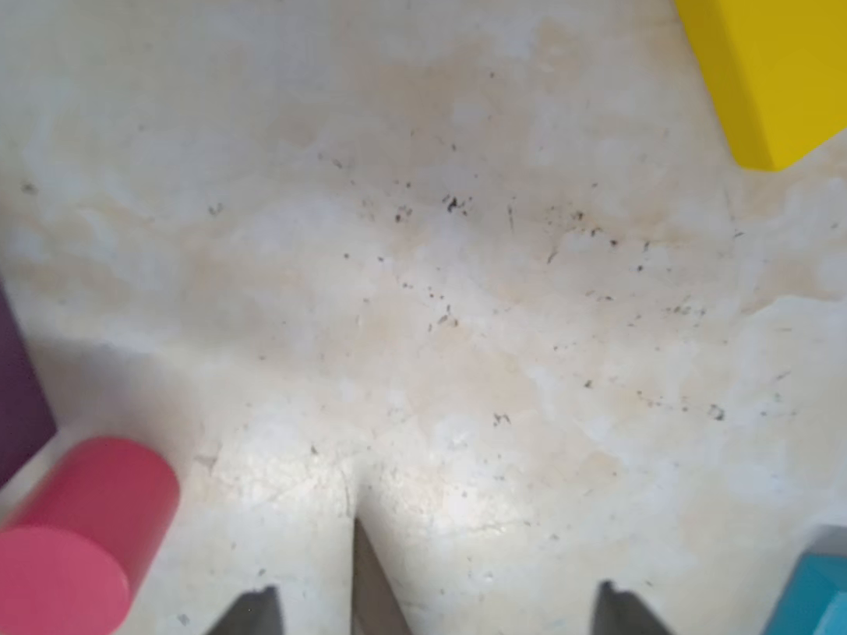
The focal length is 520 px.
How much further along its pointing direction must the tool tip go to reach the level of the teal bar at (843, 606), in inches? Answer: Ignoring sideways offset, the teal bar at (843, 606) is ahead of the fingertips along the gripper's axis by 1.4in.
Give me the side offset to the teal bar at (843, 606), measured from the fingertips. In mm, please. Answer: Lining my fingers up with the teal bar at (843, 606) takes a sideways move of 122mm to the right.
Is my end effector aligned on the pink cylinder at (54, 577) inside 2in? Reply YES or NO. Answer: NO
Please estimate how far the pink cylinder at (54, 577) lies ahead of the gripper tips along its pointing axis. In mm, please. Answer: For the fingertips to be even with the pink cylinder at (54, 577), the arm must advance 6mm.
